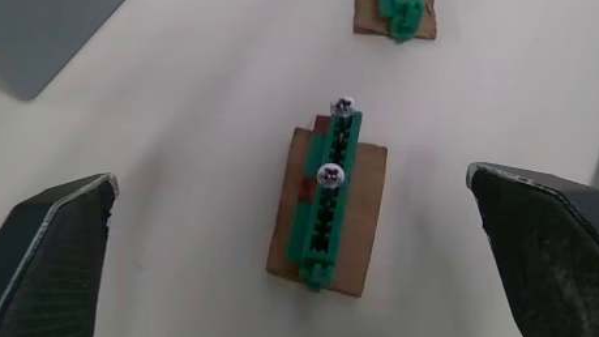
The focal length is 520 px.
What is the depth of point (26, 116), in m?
0.159
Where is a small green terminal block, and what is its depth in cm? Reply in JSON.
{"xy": [330, 157], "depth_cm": 13.1}
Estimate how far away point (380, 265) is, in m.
0.131
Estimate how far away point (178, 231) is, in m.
0.137
